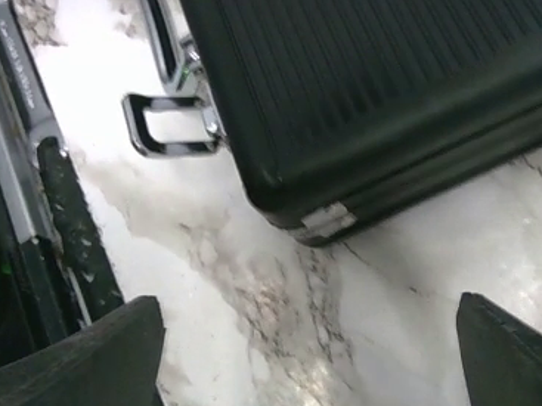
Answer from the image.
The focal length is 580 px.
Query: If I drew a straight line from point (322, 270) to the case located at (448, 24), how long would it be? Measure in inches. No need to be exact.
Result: 4
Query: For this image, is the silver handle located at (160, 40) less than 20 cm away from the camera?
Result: No.
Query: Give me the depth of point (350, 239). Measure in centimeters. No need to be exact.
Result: 23
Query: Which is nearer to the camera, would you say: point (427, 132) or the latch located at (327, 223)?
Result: point (427, 132)
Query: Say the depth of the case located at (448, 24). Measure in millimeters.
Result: 174
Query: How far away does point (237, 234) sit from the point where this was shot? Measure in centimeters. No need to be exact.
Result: 25
